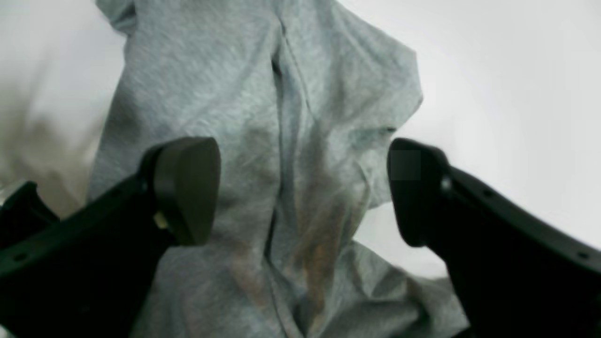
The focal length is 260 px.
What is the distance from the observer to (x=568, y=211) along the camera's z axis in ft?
0.692

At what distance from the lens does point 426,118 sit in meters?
0.230

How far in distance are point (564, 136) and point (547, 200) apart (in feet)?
0.206

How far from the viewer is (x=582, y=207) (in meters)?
0.211

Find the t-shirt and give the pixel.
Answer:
(263,103)

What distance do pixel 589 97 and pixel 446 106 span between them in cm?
13.6

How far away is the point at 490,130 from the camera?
0.227 meters

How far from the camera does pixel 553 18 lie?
0.827ft

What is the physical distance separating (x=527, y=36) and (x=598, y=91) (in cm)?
8.2

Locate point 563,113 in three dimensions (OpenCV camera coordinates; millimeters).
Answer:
(238, -51, 230)

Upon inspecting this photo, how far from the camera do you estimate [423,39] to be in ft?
0.811

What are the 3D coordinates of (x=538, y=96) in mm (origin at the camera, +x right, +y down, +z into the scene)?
(218, -68, 234)

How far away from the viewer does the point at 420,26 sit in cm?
25.0

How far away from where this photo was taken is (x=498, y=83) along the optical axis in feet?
0.777

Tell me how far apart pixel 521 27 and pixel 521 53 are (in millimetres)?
29
